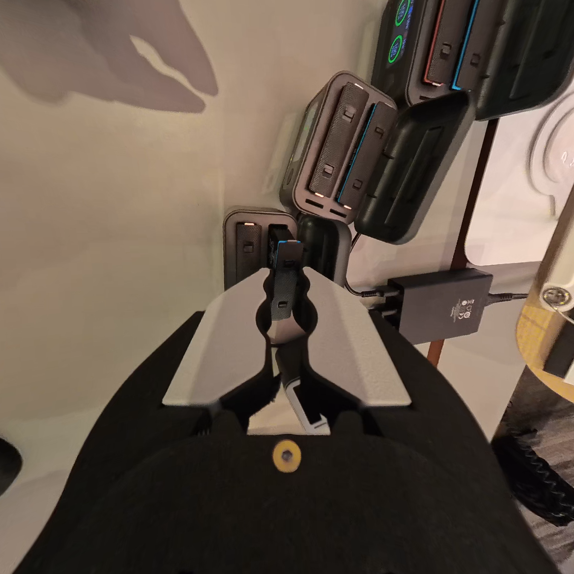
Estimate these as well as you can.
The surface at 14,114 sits 14 cm from the camera.
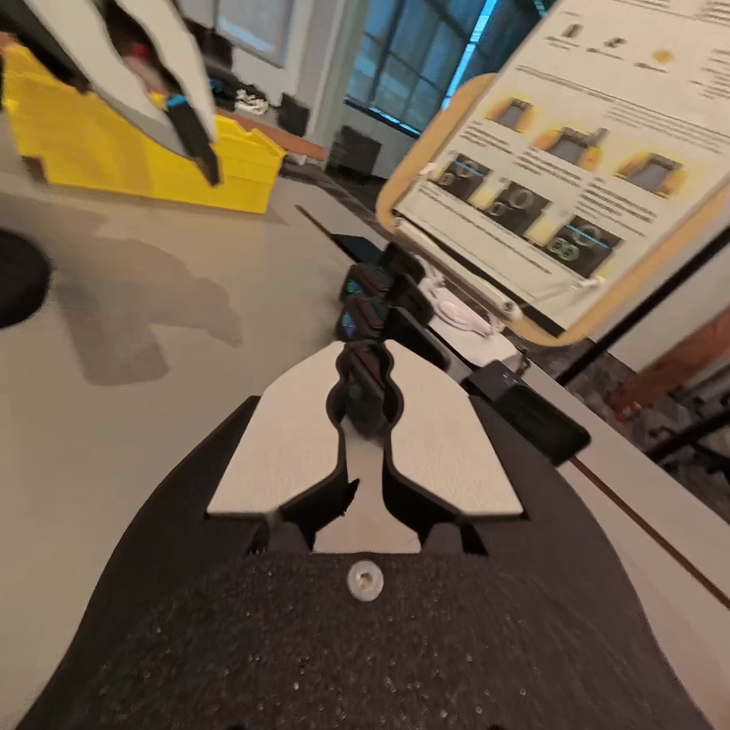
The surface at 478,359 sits 45 cm from the camera.
